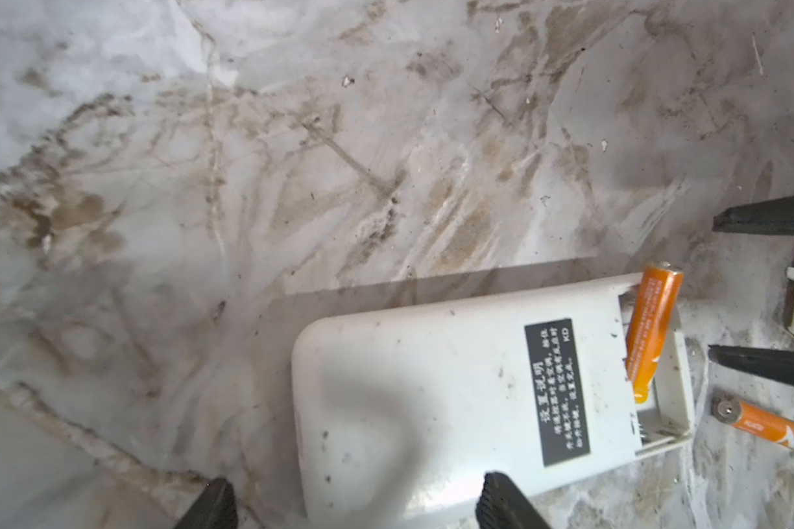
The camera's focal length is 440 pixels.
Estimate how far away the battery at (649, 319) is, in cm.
13.2
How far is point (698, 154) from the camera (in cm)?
18.4
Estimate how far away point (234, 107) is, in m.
0.12
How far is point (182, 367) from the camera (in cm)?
11.4
